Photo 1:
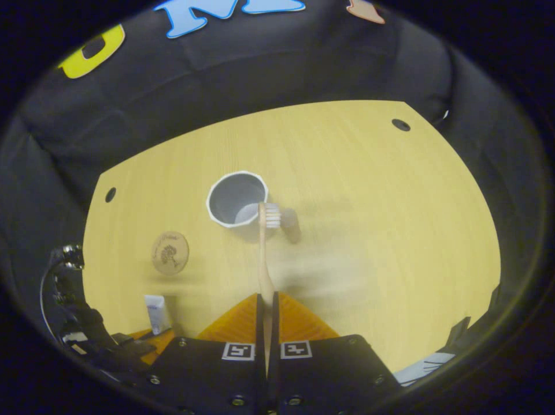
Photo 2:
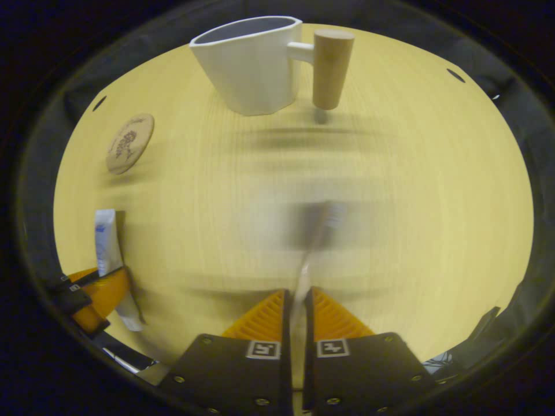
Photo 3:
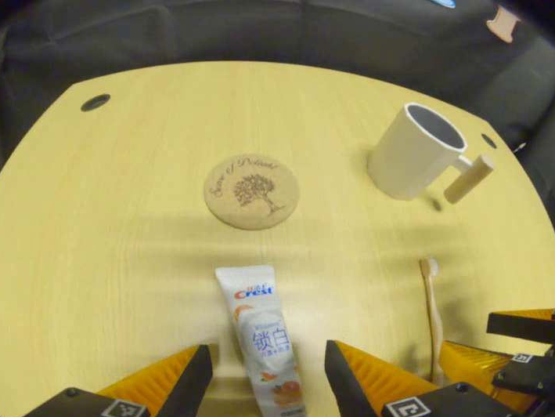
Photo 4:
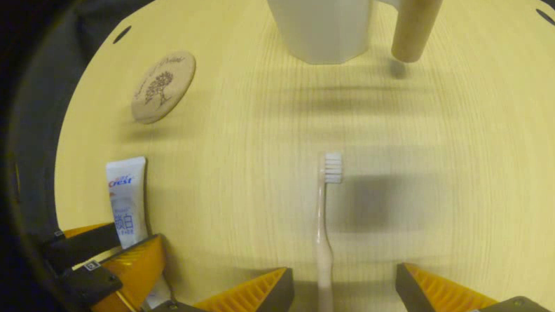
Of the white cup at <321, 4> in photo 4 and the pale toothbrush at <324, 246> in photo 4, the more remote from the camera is the pale toothbrush.
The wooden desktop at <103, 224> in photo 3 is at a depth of 20.2 cm.
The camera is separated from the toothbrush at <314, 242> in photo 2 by 14.2 cm.
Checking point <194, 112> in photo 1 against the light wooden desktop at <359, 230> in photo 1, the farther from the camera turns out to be point <194, 112> in photo 1.
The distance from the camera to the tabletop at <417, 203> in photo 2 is 13.6 cm.
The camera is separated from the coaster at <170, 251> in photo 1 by 30.2 cm.
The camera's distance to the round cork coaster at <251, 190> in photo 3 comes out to 24.5 cm.
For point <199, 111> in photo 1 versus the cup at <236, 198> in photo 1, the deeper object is point <199, 111> in photo 1.
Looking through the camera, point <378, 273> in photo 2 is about 13.3 cm away.
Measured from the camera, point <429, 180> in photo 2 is 13.6 cm away.
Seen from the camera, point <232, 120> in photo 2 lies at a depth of 16.0 cm.
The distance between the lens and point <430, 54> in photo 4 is 14.5 cm.
